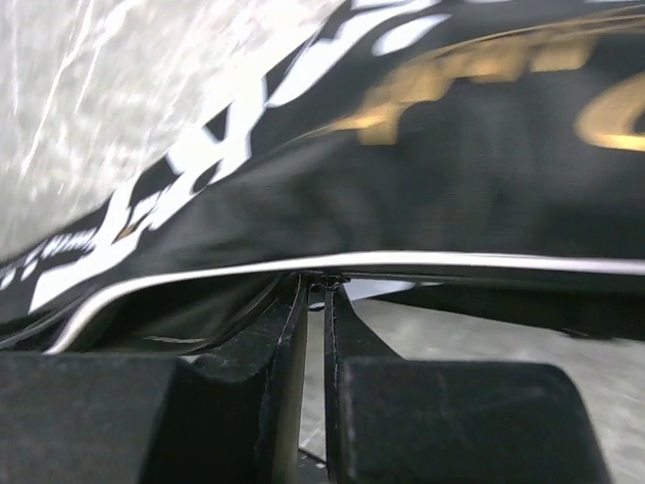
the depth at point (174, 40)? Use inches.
11.2
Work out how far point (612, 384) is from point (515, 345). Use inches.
2.1
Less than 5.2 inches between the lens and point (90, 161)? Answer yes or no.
no
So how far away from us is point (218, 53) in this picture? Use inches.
10.7
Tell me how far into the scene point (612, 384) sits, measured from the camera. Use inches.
8.5
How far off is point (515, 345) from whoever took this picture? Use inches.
9.1
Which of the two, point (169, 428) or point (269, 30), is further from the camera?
point (269, 30)
